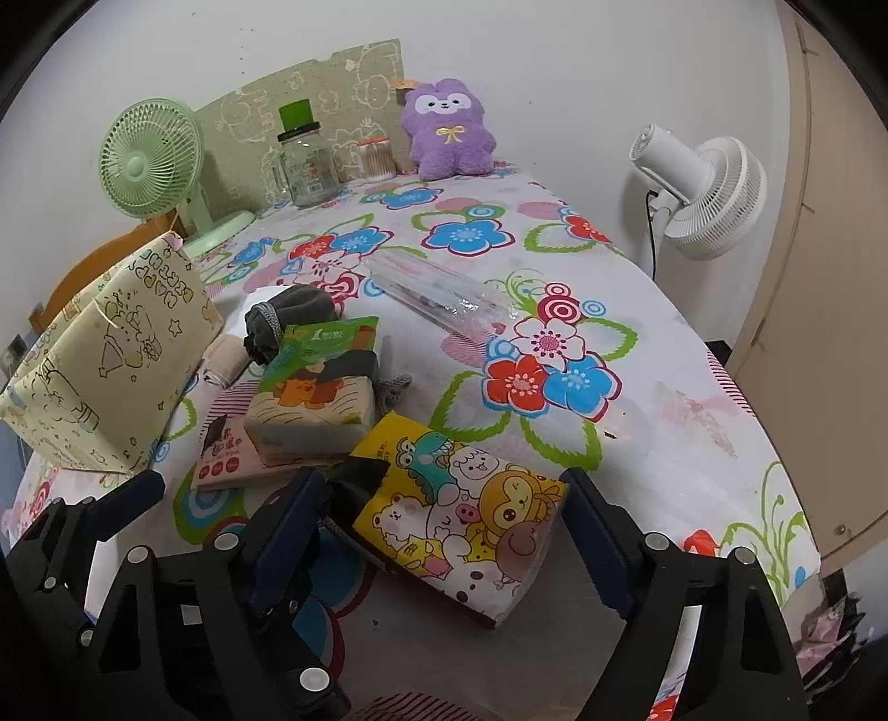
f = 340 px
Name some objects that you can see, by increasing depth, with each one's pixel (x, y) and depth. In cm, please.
dark gray cloth pouch: [266, 323]; 17.2 cm
clear plastic package: [474, 310]; 19.5 cm
purple plush toy: [443, 121]; 42.0 cm
glass jar: [305, 168]; 43.4 cm

